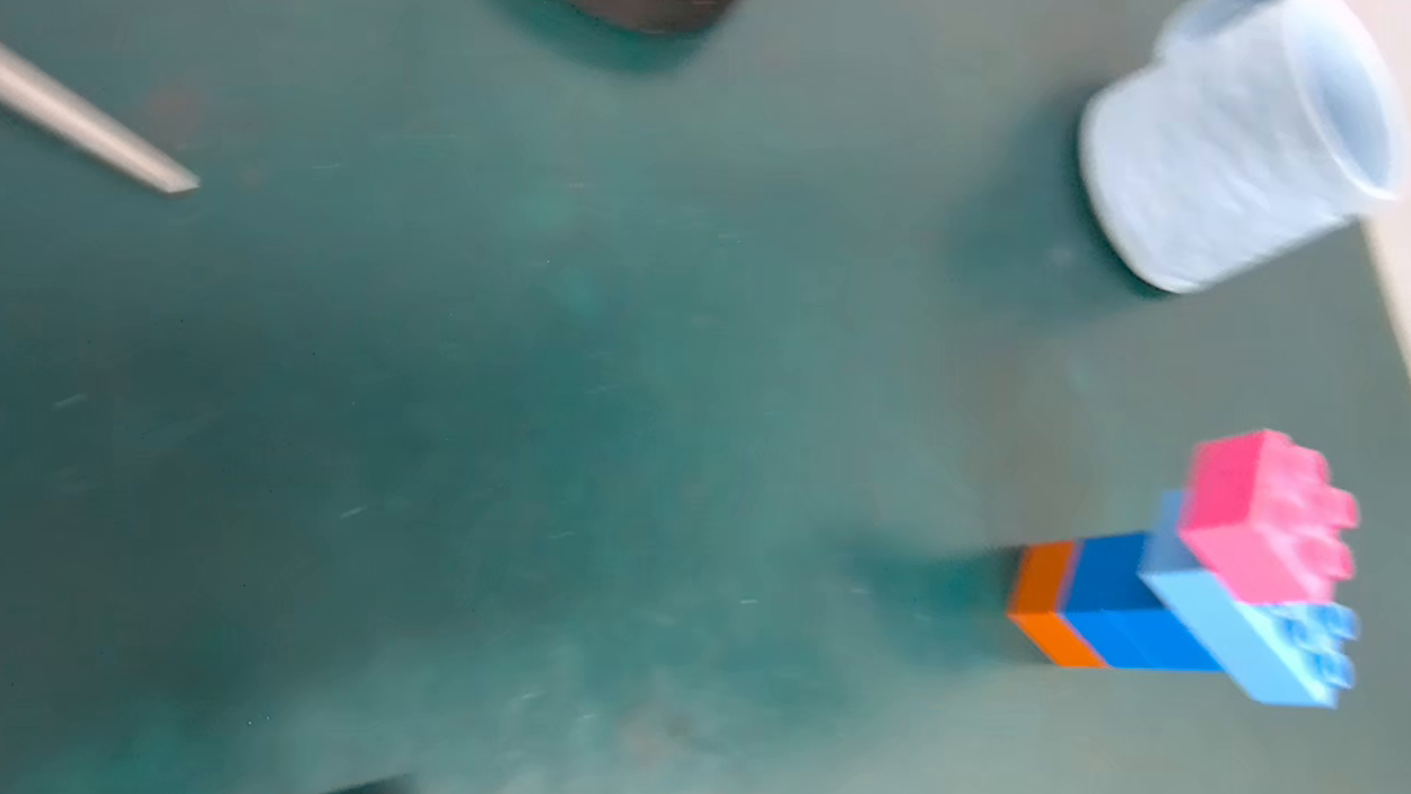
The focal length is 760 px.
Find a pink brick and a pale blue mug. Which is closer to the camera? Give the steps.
Pink brick: at (1261, 528), depth ≈ 19.3 cm
Pale blue mug: at (1246, 142), depth ≈ 30.1 cm
Comparison: 19.3 < 30.1
Closer to the camera: pink brick
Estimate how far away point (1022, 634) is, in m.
0.28
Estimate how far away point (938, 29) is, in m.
0.33
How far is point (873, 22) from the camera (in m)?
0.31
